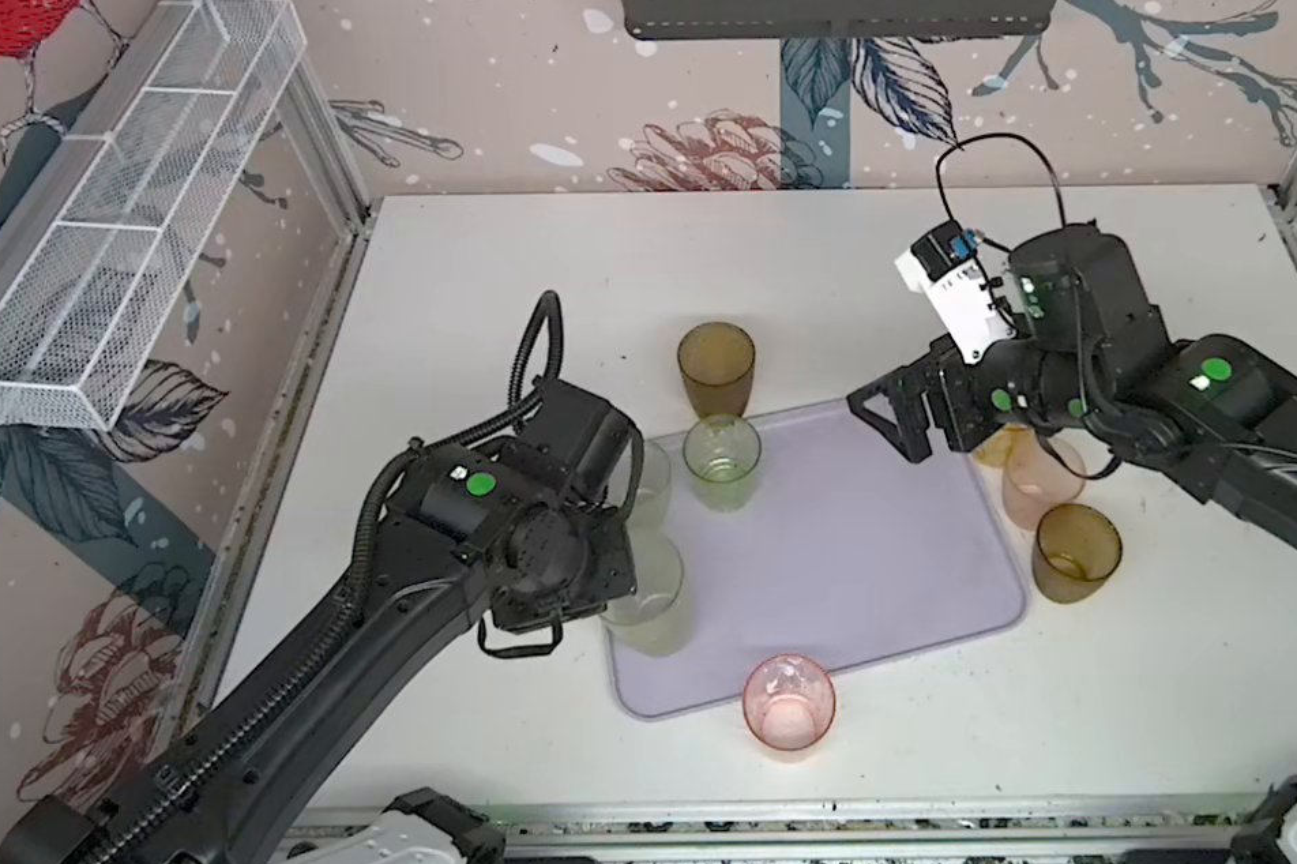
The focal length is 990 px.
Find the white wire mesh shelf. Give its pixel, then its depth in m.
(70, 334), 0.715 m
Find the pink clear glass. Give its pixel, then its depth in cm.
(789, 706), 83.8 cm
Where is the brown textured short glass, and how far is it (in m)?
(1075, 549), 0.899 m
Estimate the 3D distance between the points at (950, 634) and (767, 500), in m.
0.21
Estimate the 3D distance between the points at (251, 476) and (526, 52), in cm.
54.1
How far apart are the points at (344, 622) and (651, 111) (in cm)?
79.4
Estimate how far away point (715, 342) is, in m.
0.98
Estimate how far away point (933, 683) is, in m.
0.86
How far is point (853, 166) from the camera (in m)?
1.24
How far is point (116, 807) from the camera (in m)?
0.41
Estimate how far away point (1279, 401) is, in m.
0.53
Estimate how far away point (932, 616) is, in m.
0.89
